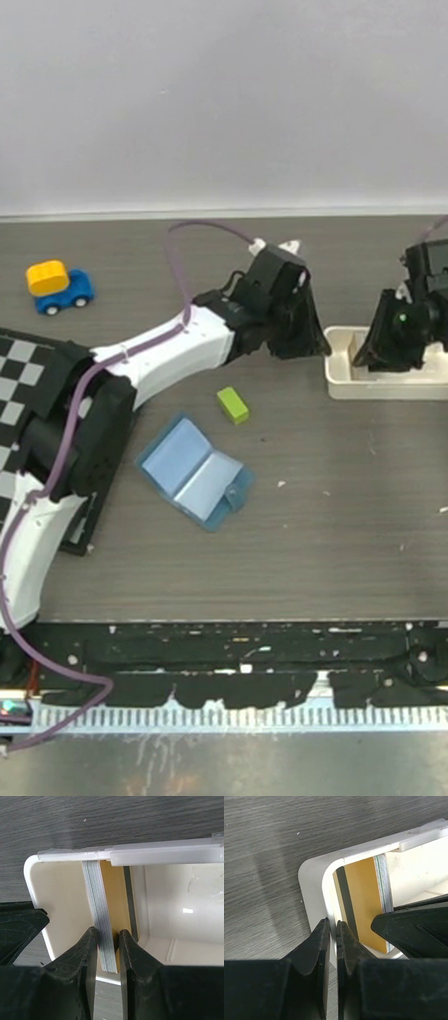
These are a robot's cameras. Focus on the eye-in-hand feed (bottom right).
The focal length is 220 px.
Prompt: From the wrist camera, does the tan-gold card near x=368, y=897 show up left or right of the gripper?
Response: Right

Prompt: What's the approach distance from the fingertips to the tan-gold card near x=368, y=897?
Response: 3.9 centimetres

